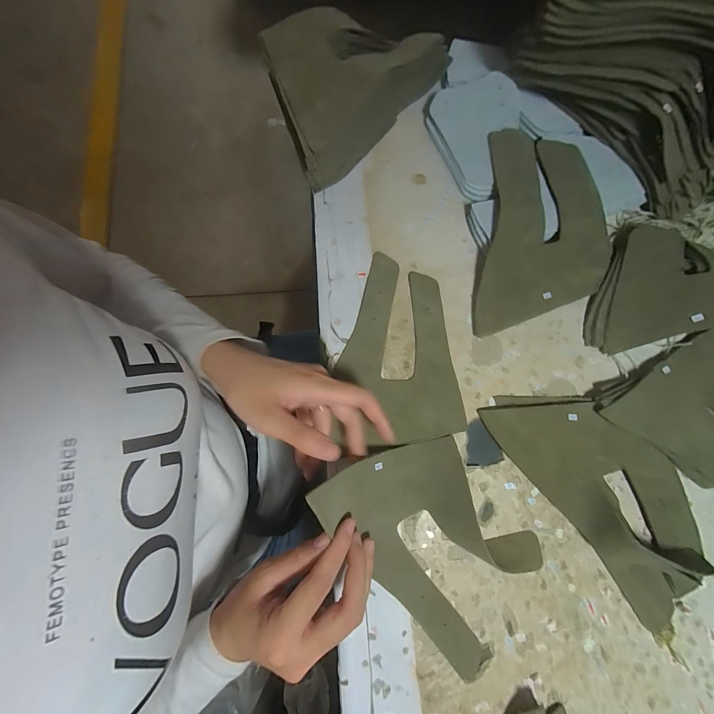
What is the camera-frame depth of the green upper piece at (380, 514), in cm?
24.5
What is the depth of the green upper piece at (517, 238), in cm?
32.3
